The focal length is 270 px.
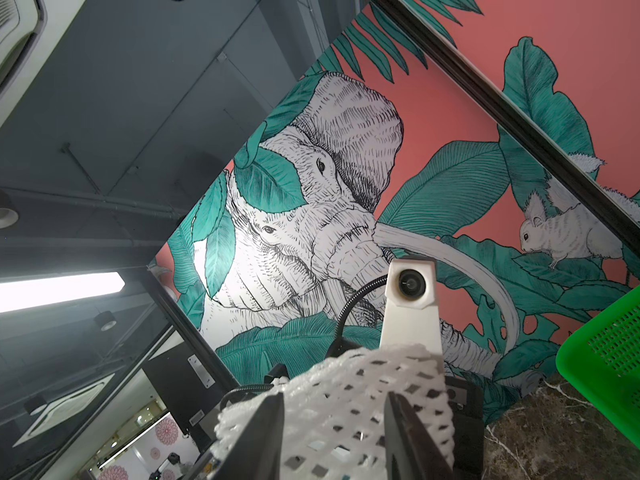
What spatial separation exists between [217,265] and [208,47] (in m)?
2.232

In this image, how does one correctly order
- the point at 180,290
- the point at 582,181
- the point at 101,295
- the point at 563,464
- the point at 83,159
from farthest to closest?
1. the point at 83,159
2. the point at 180,290
3. the point at 101,295
4. the point at 582,181
5. the point at 563,464

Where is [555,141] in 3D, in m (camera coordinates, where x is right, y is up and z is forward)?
(0.527, 0.206, 0.581)

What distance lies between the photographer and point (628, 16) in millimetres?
357

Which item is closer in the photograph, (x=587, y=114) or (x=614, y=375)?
(x=614, y=375)

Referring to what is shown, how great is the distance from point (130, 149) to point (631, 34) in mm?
3000

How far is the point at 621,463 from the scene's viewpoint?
0.360 metres

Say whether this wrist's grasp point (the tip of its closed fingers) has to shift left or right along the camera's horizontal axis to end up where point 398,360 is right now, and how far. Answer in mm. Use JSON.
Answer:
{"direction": "right", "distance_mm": 29}

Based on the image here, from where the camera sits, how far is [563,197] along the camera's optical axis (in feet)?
1.995

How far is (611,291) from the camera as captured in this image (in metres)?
0.584

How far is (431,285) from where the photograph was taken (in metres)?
0.184

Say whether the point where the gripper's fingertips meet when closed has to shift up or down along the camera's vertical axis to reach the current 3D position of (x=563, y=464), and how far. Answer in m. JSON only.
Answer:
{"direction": "down", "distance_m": 0.296}

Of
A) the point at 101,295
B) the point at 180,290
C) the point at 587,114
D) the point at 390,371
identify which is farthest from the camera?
the point at 180,290

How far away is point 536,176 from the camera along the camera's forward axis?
2.037 feet

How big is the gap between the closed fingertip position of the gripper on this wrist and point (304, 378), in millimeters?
16

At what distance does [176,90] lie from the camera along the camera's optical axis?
2371 mm

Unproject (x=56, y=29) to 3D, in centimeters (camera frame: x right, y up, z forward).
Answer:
(-100.2, 74.7, 110.0)

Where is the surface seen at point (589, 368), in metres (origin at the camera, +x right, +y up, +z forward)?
(0.463, -0.205, 0.433)

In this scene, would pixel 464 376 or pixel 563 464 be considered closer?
pixel 563 464

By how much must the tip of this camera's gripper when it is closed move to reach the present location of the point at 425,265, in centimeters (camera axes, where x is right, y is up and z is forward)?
(7.1, 3.6, 9.5)

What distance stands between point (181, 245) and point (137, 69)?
1.960 m

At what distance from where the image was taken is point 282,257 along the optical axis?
756 mm

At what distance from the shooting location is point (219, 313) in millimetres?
809

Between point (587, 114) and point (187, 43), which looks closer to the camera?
point (587, 114)

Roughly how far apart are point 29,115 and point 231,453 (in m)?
2.675

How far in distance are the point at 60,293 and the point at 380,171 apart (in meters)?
0.786

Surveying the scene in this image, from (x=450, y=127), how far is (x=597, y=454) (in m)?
0.644
